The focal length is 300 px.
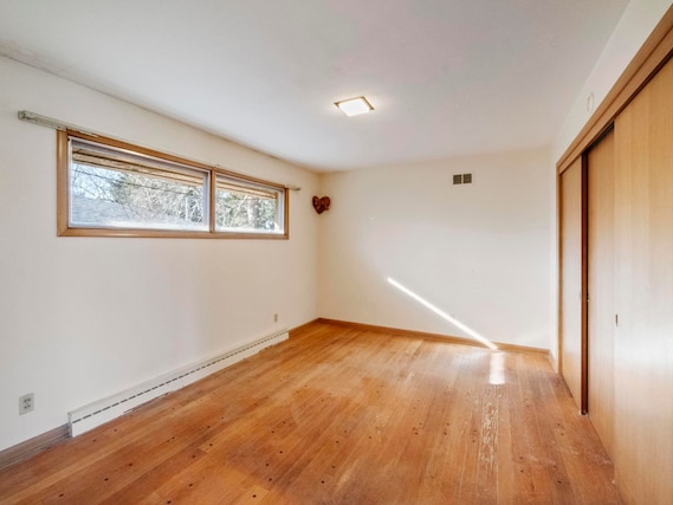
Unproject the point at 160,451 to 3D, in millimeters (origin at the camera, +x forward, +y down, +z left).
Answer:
(1969, 1308, 1162)

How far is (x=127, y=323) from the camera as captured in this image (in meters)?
2.46

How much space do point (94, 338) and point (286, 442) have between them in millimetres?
1639

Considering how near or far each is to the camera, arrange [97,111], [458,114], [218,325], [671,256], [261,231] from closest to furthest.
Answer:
[671,256], [97,111], [458,114], [218,325], [261,231]

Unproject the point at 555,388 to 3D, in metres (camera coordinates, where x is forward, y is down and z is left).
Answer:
(2.86, 1.26, -2.03)

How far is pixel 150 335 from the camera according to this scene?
2.64 meters

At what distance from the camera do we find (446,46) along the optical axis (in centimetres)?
175

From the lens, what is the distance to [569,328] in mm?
2808

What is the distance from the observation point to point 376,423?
7.62ft

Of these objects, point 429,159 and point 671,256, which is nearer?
point 671,256

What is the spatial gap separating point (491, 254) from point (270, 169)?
10.2ft

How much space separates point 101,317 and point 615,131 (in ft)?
11.8

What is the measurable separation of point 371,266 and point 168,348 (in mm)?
2984

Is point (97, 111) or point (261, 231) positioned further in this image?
point (261, 231)

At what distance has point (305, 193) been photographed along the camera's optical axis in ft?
15.8

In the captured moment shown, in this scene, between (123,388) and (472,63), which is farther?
(123,388)

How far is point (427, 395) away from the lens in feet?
9.07

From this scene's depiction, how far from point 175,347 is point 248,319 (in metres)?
0.98

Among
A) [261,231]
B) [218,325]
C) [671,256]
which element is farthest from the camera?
[261,231]

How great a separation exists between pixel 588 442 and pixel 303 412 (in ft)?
6.58

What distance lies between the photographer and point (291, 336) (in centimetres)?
440

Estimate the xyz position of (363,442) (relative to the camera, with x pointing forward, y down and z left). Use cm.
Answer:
(209, 131, -18)

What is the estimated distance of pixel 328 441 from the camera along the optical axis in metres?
2.10
